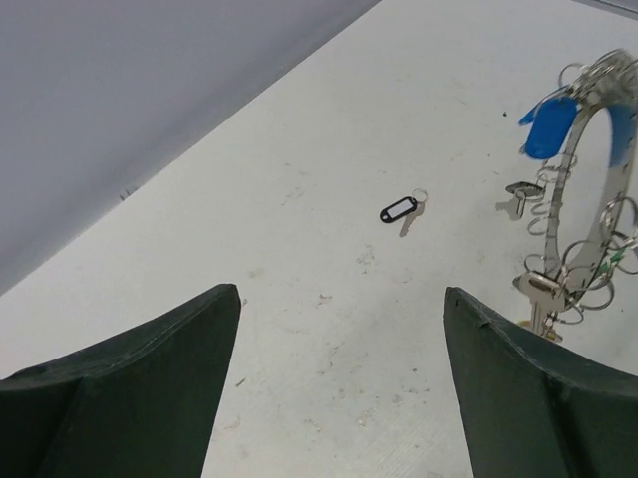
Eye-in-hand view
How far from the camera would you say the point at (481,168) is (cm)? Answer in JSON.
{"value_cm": 51.6}

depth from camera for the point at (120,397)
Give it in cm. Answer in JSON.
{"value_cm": 7.8}

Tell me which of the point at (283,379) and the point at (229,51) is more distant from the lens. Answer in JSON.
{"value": "point at (229,51)"}

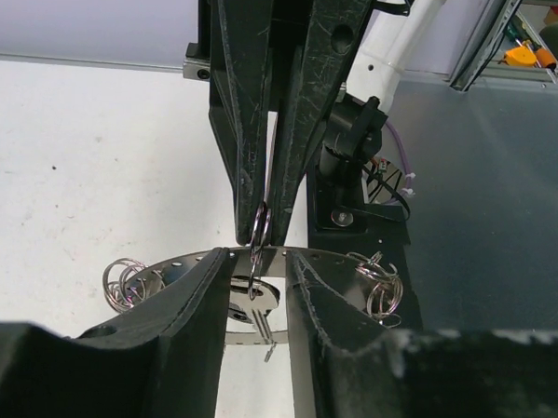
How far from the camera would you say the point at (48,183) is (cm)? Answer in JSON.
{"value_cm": 55.2}

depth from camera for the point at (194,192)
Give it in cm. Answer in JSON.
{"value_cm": 56.5}

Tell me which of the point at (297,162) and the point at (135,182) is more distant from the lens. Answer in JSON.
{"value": "point at (135,182)"}

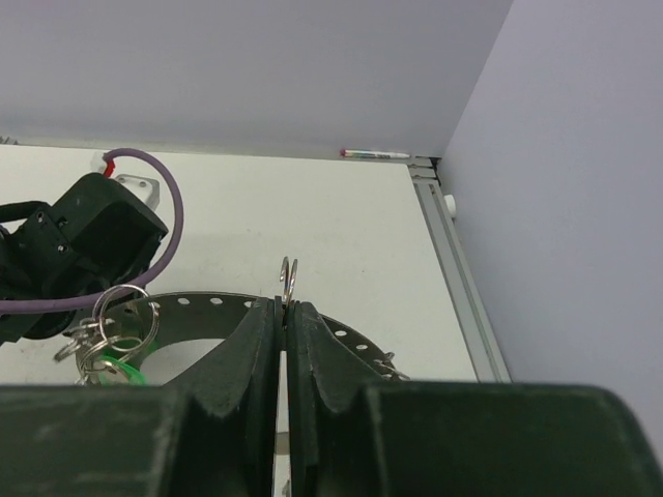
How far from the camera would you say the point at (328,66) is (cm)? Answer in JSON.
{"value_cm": 69.0}

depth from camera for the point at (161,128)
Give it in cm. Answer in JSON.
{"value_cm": 74.1}

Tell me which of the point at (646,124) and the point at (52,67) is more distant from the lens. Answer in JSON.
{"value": "point at (52,67)"}

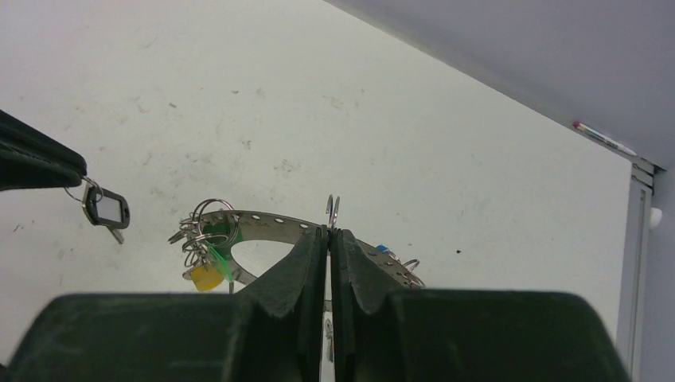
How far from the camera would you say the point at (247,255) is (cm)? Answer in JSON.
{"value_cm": 43.4}

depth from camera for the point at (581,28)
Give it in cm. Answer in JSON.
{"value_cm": 53.3}

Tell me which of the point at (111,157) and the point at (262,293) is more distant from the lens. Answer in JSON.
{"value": "point at (111,157)"}

